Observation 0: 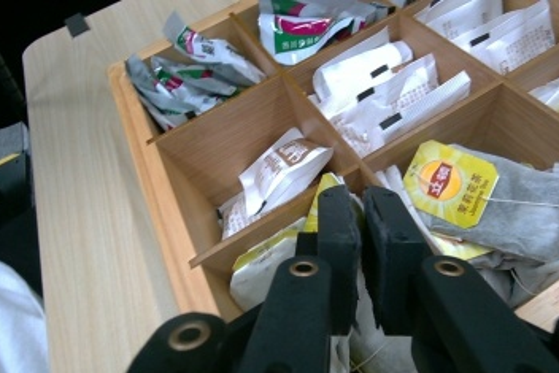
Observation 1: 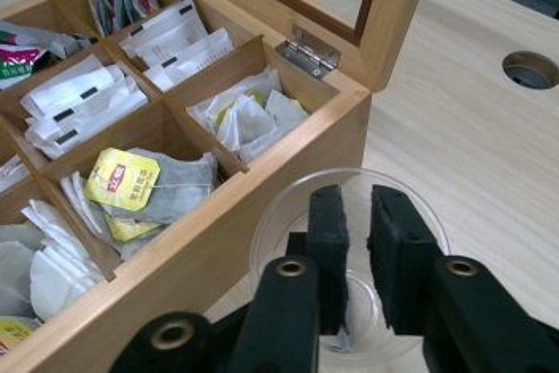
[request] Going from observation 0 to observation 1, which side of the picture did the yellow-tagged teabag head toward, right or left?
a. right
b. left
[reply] b.
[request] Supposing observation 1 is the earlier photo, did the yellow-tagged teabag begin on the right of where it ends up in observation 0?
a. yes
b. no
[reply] b.
